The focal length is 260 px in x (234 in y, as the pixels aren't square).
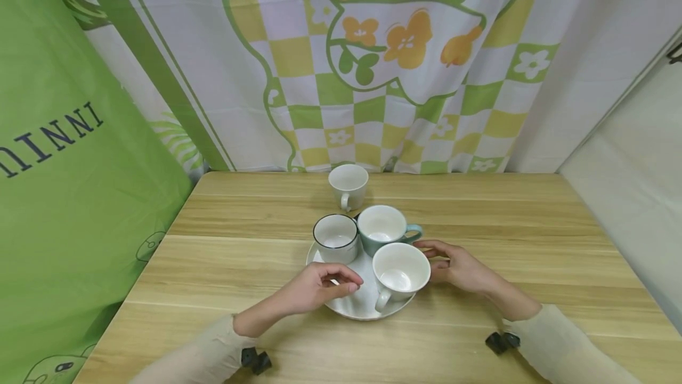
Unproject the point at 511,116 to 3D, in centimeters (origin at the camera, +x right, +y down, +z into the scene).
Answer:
(37.2, -17.8, 54.8)

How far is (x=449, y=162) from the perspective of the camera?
0.68 m

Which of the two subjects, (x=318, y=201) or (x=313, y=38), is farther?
(x=318, y=201)

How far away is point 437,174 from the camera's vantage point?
28.32 inches

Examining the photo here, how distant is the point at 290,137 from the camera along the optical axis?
2.094 feet

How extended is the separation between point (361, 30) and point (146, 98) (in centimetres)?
49.9

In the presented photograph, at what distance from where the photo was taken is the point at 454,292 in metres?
0.49

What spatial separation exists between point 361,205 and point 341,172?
108 mm

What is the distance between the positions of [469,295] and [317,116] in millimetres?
509

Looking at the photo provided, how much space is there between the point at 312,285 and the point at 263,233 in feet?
0.91

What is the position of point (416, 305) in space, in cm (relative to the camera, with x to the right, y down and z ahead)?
(15.0, 23.7, 48.2)

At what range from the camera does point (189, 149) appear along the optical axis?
2.465 ft

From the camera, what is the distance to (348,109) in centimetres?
56.3

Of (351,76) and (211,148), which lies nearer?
(351,76)

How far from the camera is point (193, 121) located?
636 millimetres

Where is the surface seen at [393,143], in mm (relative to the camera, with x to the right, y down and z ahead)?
(142, -135, 645)

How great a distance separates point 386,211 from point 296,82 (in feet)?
1.10

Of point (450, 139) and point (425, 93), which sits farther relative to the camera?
point (450, 139)

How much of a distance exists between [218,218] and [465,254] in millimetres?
574

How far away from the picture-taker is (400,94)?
53.0 cm

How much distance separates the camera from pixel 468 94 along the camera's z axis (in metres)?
0.52

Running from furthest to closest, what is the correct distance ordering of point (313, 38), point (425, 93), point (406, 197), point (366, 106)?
point (406, 197), point (366, 106), point (425, 93), point (313, 38)

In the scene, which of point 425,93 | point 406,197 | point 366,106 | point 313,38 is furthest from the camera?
point 406,197
